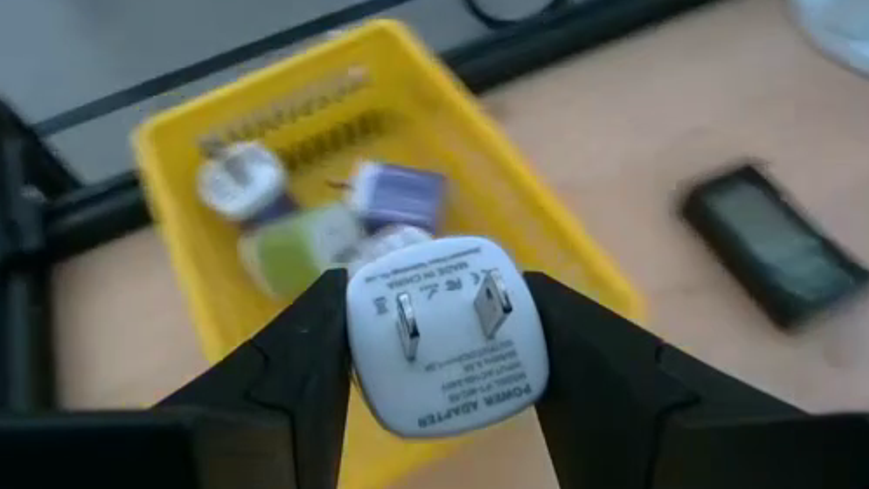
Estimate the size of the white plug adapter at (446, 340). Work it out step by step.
Actual size: about 2.9 cm
Edge pixels: (420, 242), (470, 430)
Apparent size = sqrt((470 - 420)^2 + (430 - 242)^2) = 195 px
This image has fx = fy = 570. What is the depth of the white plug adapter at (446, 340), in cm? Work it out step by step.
Distance from the camera = focal length * actual size / apparent size = 570 * 2.9 / 195 = 8.5 cm
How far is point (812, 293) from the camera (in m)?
0.19
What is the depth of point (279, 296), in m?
0.19
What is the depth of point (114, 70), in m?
1.56
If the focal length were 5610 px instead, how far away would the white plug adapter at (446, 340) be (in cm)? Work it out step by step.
Distance from the camera = focal length * actual size / apparent size = 5610 * 2.9 / 195 = 83.4 cm
